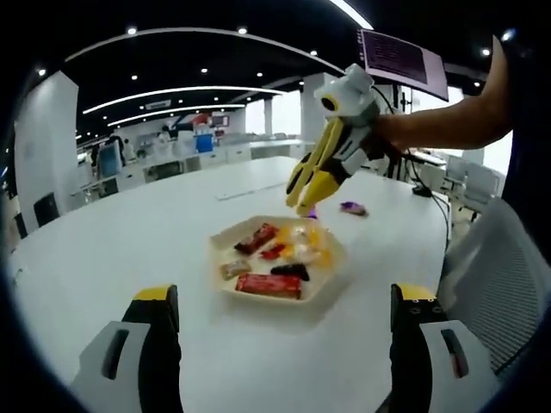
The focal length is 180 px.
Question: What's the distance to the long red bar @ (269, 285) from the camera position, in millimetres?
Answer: 213 millimetres.

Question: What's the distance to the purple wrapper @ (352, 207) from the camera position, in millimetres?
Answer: 447 millimetres.

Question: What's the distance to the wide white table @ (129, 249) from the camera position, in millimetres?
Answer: 285 millimetres.

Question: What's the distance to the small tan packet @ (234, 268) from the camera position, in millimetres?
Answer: 250 millimetres.

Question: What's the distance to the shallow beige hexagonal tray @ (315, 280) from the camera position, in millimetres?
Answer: 235 millimetres.

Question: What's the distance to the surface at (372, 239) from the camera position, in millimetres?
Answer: 331 millimetres.

